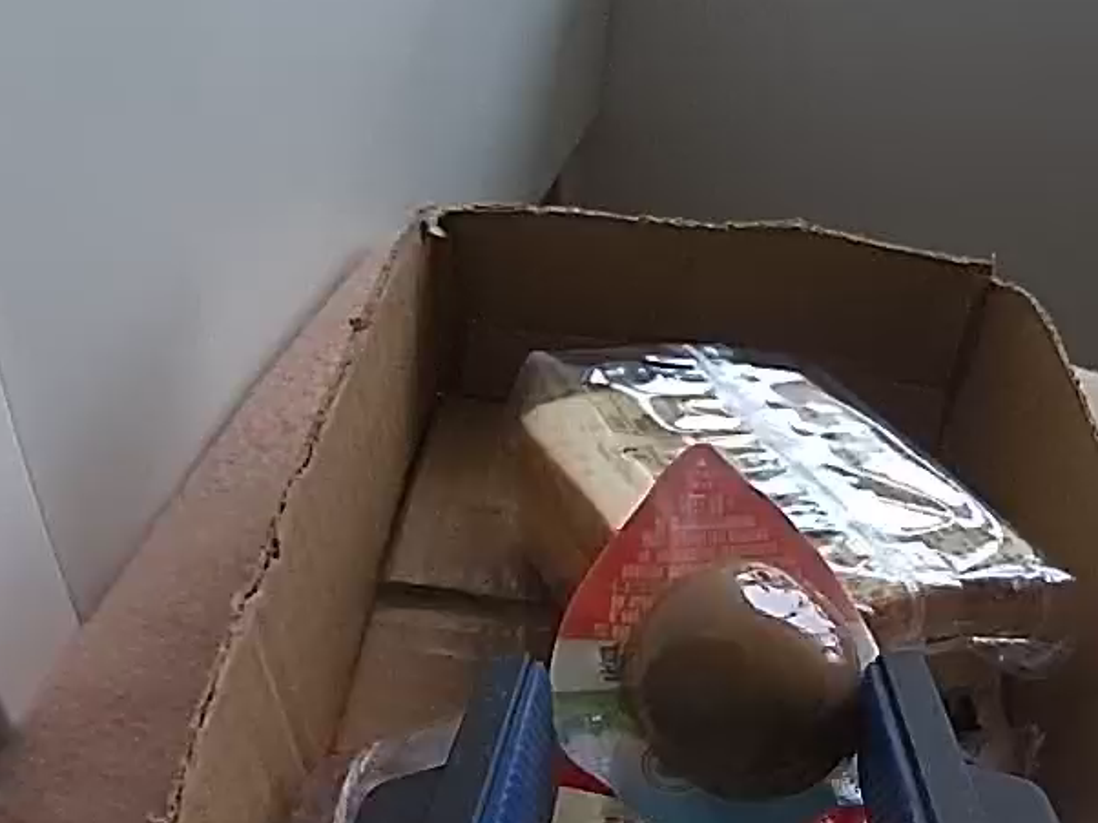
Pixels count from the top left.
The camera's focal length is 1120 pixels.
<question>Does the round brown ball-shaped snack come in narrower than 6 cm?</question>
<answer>Yes</answer>
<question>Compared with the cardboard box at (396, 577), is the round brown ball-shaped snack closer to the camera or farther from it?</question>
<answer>closer</answer>
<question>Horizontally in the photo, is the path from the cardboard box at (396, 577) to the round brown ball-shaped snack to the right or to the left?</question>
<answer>right</answer>
